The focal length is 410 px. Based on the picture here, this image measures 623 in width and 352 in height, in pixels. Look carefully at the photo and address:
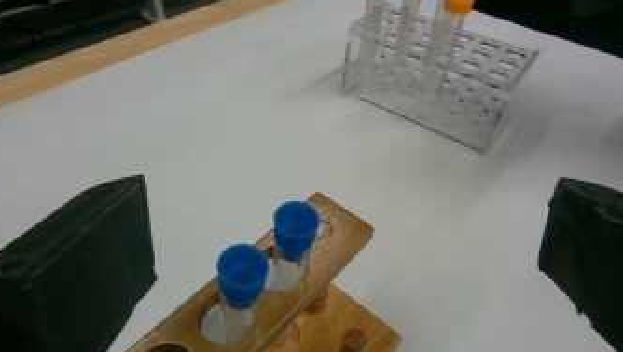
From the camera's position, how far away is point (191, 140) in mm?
359

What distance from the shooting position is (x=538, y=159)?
366 mm

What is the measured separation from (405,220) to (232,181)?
0.139 meters

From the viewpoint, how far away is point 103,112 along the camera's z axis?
0.379 metres

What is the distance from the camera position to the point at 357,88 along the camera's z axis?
41.4 centimetres

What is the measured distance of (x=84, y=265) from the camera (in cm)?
6.6

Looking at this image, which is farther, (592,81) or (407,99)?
(592,81)

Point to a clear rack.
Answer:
[474, 94]

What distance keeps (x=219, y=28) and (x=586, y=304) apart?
520 mm

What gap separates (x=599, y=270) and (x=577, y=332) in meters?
0.225

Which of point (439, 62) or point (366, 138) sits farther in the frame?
point (366, 138)

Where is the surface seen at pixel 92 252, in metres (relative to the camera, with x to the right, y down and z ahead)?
(-0.037, 0.013, 0.068)

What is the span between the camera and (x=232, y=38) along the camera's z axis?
0.501m

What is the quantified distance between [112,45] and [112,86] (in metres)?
0.131

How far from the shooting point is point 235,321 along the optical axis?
141mm

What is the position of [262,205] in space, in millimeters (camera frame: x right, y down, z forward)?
(-38, 23, 310)

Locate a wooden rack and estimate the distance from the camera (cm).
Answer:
(304,345), 21.9 cm

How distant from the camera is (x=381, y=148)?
365mm

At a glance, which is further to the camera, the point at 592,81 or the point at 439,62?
the point at 592,81
